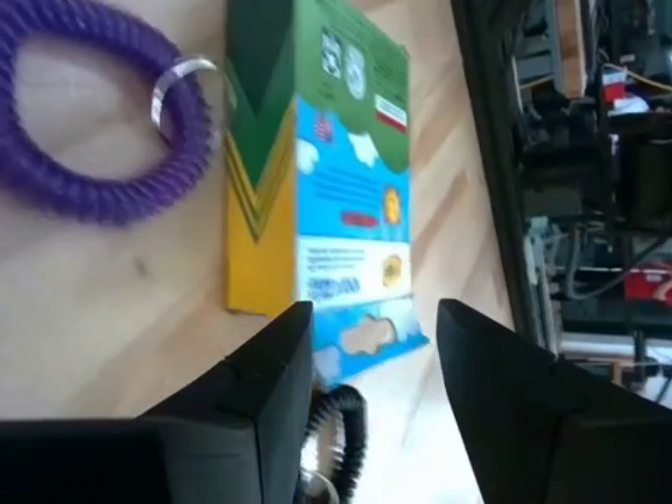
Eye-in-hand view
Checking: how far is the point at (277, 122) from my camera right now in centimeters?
It's roughly 12.4 cm from the lens.
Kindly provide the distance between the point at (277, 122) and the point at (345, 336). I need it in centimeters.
Somewhere around 6.4 cm.
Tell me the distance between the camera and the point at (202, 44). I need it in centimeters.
I'd estimate 12.9 cm.
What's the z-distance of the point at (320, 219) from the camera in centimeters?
12.8 cm, roughly.
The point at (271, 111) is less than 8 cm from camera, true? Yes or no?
No.
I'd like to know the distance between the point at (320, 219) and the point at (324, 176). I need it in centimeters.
Estimated: 1.3 cm.
